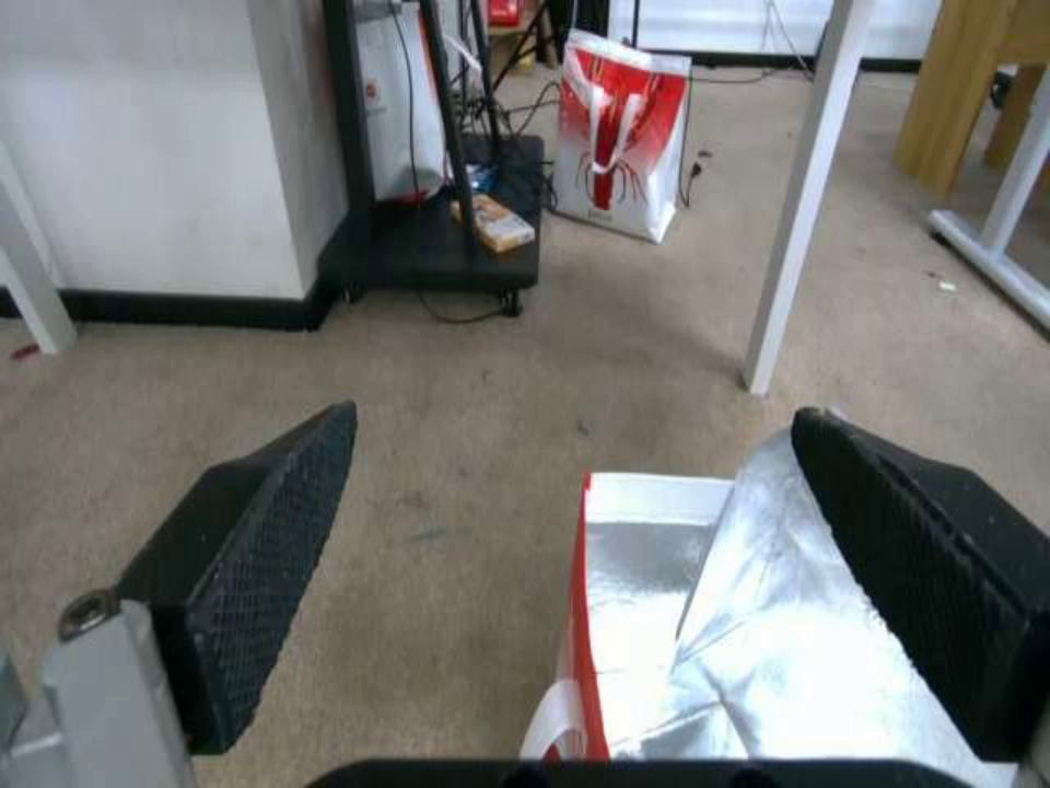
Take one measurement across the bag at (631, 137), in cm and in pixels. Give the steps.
Physical size ≈ 28.2 cm
Opposite edges: (559, 130), (681, 142)
Size in pixels = √((681 − 559)² + (142 − 130)²) = 123 px
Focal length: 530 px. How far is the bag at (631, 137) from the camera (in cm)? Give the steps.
Distance = focal length × physical size ÷ size in pixels = 530 × 28.2 ÷ 123 = 121.5 cm
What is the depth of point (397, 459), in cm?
76.9
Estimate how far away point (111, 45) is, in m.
0.765
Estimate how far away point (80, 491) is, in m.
0.712
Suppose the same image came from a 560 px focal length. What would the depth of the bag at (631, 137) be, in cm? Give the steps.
Distance = focal length × physical size ÷ size in pixels = 560 × 28.2 ÷ 123 = 128.4 cm
